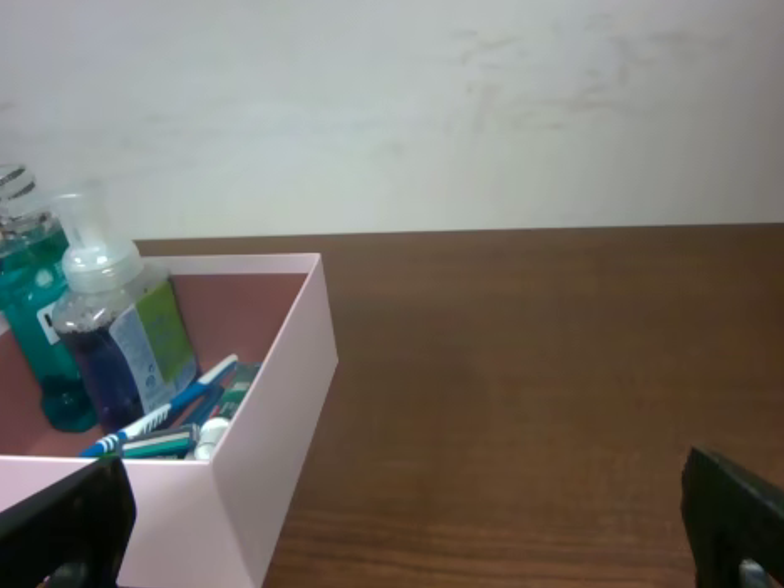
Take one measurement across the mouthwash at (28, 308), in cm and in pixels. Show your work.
Actual size ≈ 16.2 cm
Edge pixels: (6, 167), (45, 415)
Apparent size = sqrt((45 - 6)^2 + (415 - 167)^2) = 251 px
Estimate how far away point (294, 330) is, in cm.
31.4
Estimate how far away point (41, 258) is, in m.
0.326
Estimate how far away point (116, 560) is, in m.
0.091
